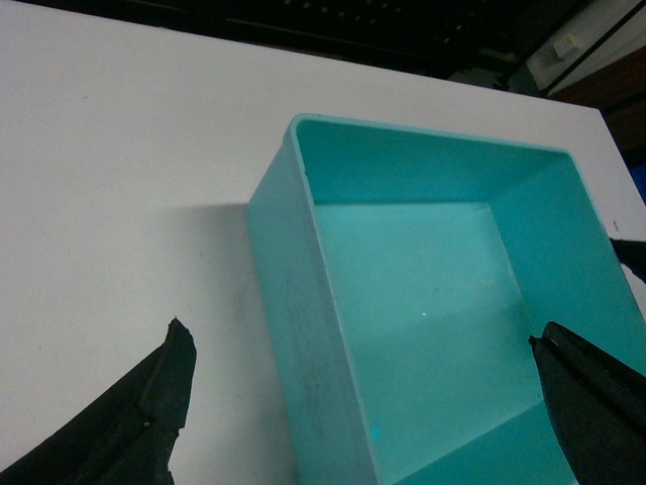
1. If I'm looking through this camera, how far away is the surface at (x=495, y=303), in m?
0.418 metres
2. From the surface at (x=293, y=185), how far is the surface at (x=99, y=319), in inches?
5.3 inches
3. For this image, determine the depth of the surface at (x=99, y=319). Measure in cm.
23.0 centimetres
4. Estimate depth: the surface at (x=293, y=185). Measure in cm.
21.8 centimetres
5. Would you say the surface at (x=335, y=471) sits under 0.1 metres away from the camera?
No
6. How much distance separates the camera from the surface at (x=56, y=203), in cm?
23.9 centimetres
